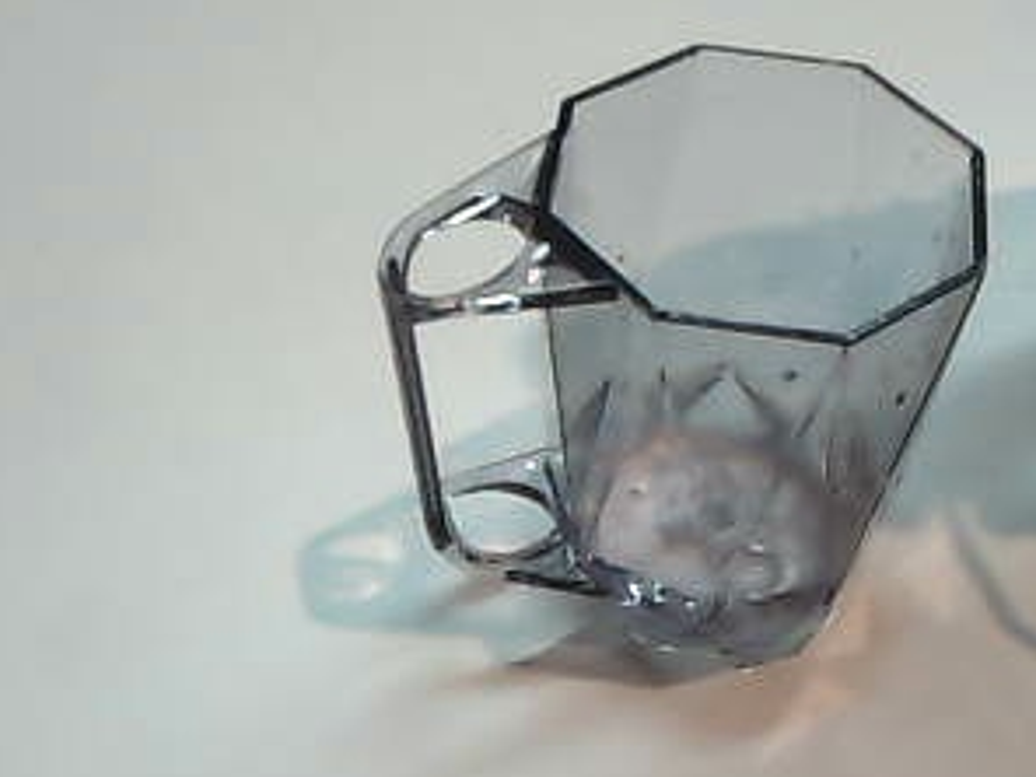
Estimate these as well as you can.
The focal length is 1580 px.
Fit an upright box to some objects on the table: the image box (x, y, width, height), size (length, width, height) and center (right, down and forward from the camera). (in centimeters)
1. clear plastic mug: [382, 46, 605, 619]; [10.1, 6.7, 10.2]; [3.2, -0.3, 31.8] cm

